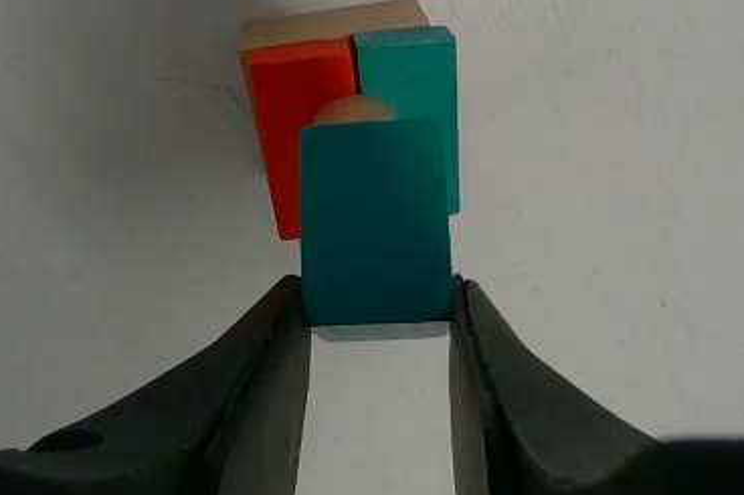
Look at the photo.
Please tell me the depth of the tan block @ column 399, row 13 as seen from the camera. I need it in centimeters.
Around 21.4 cm.

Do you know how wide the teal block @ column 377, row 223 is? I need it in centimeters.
I'd say 2.5 cm.

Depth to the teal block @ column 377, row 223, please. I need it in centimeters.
13.4 cm, roughly.

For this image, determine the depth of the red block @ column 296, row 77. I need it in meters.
Looks like 0.193 m.

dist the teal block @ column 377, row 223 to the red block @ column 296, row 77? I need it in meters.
I'd say 0.072 m.

